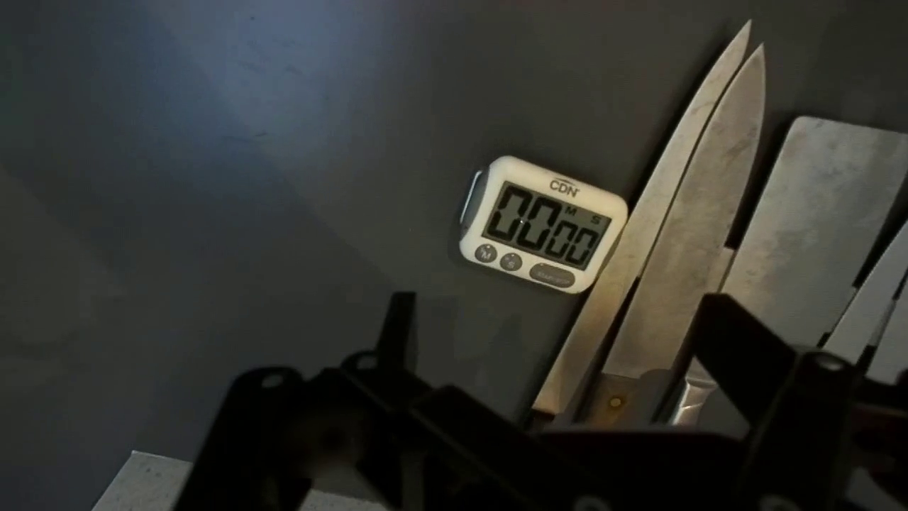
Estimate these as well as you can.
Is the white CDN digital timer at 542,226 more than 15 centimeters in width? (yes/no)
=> No.
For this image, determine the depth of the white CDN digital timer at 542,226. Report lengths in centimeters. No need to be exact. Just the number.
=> 28
